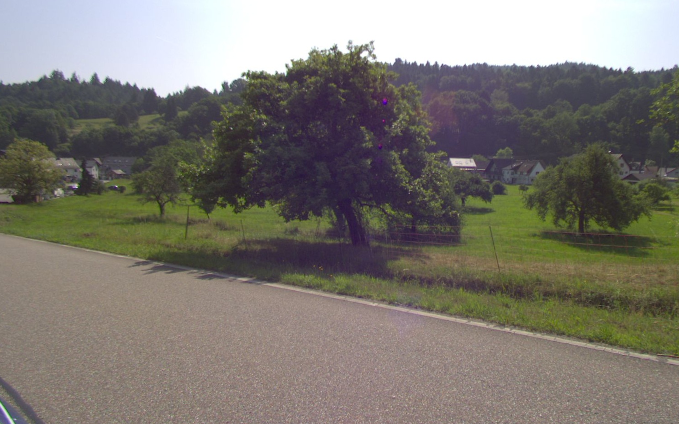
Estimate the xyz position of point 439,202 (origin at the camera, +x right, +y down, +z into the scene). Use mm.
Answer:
(2958, -263, 13259)

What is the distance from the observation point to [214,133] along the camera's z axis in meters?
12.5

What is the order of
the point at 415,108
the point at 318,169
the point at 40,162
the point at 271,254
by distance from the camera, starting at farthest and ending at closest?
1. the point at 40,162
2. the point at 415,108
3. the point at 271,254
4. the point at 318,169

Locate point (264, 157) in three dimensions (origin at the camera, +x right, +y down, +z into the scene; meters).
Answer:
(-1.75, -1.26, 10.83)

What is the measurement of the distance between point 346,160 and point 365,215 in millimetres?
6040

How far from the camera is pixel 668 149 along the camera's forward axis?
53.5ft

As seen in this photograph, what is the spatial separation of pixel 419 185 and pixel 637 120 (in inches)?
616

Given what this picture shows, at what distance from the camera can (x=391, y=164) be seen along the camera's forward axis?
11.0 meters

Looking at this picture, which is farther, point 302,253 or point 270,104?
point 270,104

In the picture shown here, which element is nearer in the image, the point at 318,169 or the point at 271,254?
the point at 318,169

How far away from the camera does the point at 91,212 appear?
74563 mm

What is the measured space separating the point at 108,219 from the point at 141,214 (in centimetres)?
677

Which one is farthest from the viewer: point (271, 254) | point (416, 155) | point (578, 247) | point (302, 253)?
point (578, 247)

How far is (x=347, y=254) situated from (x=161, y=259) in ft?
14.0

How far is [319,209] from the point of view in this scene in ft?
34.6

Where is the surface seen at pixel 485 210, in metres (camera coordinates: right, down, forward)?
(24.27, -0.27, 74.09)

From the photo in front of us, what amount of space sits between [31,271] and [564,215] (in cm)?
4869

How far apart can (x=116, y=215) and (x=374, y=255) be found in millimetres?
69622

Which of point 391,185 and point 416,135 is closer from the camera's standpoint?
point 391,185

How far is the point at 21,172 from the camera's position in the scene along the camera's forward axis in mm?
77098

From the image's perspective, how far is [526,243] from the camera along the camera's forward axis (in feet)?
142

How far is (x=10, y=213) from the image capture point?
63.2 meters

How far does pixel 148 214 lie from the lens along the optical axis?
72309 millimetres
